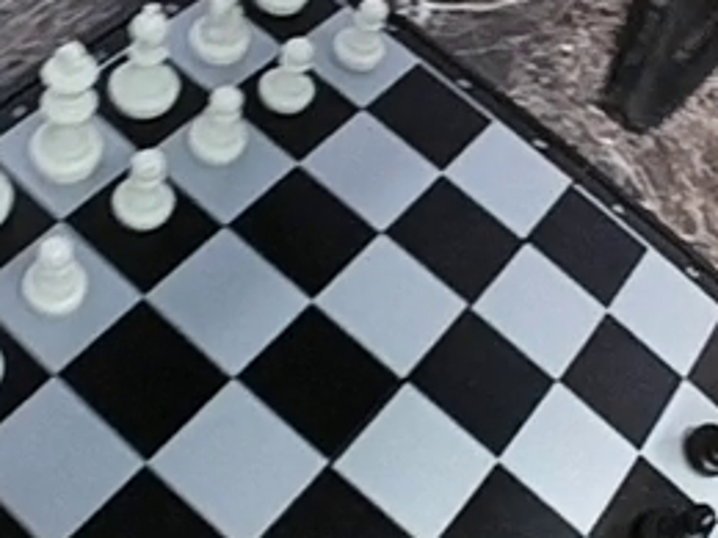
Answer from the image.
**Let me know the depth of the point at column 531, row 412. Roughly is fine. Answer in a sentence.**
From the lens, the point at column 531, row 412 is about 25 centimeters away.

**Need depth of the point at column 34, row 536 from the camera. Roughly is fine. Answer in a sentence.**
From the lens, the point at column 34, row 536 is about 20 centimeters away.

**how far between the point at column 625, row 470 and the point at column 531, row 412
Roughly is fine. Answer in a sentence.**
Measured in 3D, the distance from the point at column 625, row 470 to the point at column 531, row 412 is 3 centimeters.

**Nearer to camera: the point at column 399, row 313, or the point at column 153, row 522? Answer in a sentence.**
Comparing the point at column 399, row 313 and the point at column 153, row 522, the smaller distance from the camera belongs to the point at column 153, row 522.

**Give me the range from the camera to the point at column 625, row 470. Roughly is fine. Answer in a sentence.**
From the viewpoint of this photo, the point at column 625, row 470 is 25 centimeters away.

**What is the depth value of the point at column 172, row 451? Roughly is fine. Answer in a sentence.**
Seen from the camera, the point at column 172, row 451 lies at a depth of 22 centimeters.

